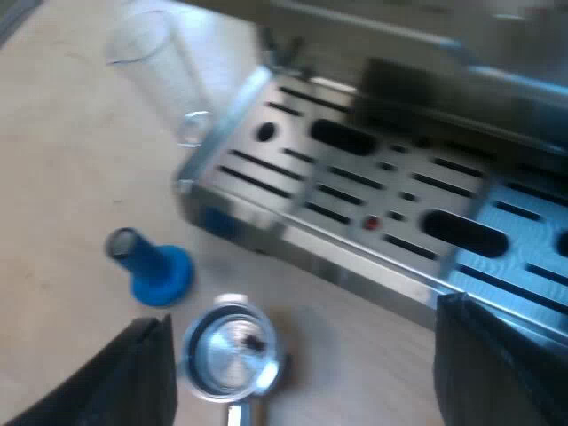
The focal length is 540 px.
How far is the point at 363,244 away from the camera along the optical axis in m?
0.344

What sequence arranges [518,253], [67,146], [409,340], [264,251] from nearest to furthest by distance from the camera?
1. [518,253]
2. [409,340]
3. [264,251]
4. [67,146]

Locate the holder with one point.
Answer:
(231, 359)

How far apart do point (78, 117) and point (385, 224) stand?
0.358 m

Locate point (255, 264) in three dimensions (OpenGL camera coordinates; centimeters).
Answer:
(-2.9, -3.2, -42.1)

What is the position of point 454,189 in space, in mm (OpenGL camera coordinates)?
(104, 21, -346)

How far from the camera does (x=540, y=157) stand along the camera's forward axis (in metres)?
0.340

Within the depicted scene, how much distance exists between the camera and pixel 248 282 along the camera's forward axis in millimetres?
415

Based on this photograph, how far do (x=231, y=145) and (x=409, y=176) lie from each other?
13.6 centimetres

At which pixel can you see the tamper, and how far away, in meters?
(155, 271), 0.399 meters

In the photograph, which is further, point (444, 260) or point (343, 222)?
point (343, 222)

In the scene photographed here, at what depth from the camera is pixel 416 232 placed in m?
0.339

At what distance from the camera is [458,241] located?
33.3cm

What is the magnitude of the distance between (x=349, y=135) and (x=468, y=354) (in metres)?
0.302

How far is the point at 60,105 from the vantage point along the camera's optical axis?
56.6cm

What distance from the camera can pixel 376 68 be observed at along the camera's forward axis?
0.369 m

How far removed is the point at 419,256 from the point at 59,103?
1.390 feet

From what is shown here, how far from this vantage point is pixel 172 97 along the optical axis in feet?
1.433

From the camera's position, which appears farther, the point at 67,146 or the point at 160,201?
the point at 67,146
